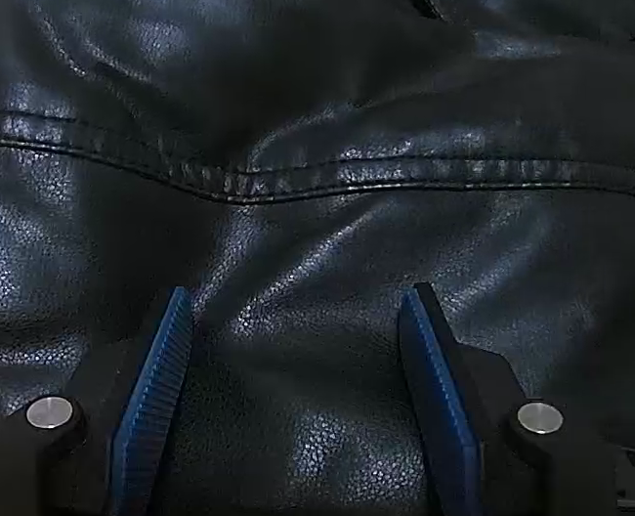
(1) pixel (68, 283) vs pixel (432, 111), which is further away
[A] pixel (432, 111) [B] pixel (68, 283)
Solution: [A] pixel (432, 111)
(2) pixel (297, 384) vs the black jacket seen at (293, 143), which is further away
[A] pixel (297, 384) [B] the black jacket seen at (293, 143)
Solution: [B] the black jacket seen at (293, 143)
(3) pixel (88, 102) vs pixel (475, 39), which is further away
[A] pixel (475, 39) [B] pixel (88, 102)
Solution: [A] pixel (475, 39)
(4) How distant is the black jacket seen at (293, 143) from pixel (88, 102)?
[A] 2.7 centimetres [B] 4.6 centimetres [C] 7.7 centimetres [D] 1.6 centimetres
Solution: [B] 4.6 centimetres
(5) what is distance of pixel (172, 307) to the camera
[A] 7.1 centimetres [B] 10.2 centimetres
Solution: [B] 10.2 centimetres
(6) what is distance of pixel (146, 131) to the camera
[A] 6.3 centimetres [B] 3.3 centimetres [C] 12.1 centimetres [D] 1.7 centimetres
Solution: [C] 12.1 centimetres
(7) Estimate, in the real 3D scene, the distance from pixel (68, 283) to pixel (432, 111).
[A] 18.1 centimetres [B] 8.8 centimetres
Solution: [B] 8.8 centimetres
